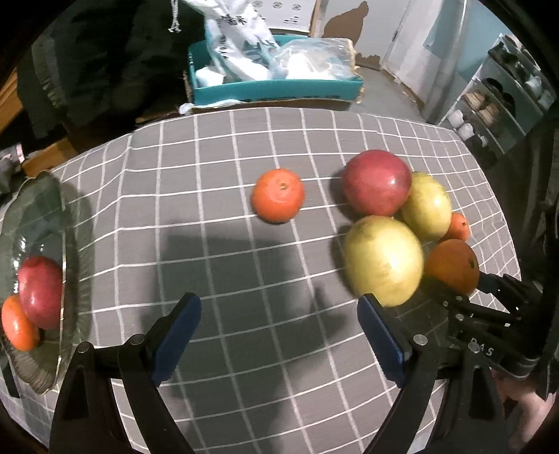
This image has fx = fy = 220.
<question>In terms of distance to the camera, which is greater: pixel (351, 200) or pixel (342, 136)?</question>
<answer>Seen from the camera, of pixel (351, 200) and pixel (342, 136) the further one is pixel (342, 136).</answer>
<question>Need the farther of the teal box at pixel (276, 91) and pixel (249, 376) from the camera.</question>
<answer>For the teal box at pixel (276, 91) versus pixel (249, 376), the deeper object is the teal box at pixel (276, 91).</answer>
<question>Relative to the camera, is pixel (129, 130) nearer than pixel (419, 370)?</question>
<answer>No</answer>
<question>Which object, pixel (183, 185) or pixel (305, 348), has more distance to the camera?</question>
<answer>Of the pair pixel (183, 185) and pixel (305, 348), the one farther out is pixel (183, 185).</answer>
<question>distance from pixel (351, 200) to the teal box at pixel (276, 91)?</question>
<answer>distance from pixel (351, 200) to the teal box at pixel (276, 91) is roughly 0.279 m</answer>
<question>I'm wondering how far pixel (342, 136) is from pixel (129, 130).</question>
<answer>The 3D distance between pixel (129, 130) and pixel (342, 136) comes to 0.700 m.</answer>
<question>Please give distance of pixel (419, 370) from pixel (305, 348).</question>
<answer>distance from pixel (419, 370) to pixel (305, 348) is roughly 0.122 m</answer>
